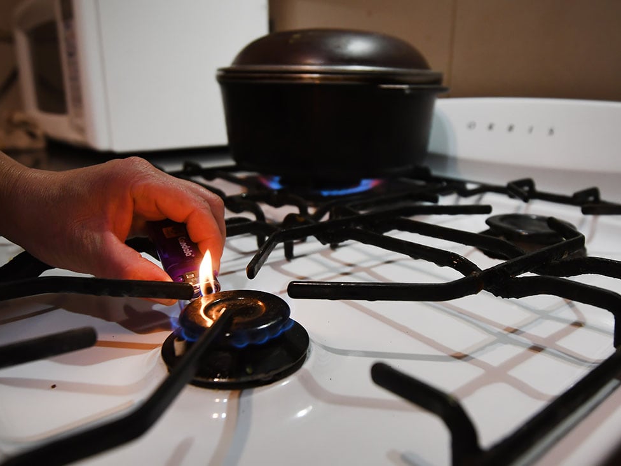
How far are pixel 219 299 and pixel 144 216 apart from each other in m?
0.13

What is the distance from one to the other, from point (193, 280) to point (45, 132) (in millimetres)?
1022

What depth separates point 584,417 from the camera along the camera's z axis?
0.77 ft

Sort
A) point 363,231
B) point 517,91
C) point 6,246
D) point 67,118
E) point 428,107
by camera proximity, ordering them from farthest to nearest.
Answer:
point 67,118 > point 517,91 > point 428,107 > point 6,246 > point 363,231

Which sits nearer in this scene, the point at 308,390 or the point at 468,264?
the point at 308,390

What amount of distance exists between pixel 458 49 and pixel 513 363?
2.48ft

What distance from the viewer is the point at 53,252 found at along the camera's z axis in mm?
389

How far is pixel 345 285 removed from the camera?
12.0 inches

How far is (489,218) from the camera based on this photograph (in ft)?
1.82

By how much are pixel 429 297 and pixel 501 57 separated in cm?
70

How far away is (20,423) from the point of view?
0.25 m

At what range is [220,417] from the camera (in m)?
0.26

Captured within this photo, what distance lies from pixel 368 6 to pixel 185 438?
3.38 feet

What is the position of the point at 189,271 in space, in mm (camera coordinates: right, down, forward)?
(-91, 29, 371)

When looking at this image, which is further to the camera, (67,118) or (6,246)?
(67,118)

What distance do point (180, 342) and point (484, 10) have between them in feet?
2.66

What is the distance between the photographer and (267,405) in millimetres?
262

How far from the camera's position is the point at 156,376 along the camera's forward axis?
290 mm

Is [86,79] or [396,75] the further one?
[86,79]

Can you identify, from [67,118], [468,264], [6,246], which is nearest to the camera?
[468,264]

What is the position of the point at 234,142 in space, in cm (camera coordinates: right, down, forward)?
(-11, -13, 70)

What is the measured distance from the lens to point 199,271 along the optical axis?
0.36 meters

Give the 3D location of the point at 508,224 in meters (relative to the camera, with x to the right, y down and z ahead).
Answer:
(0.22, -0.01, 0.54)
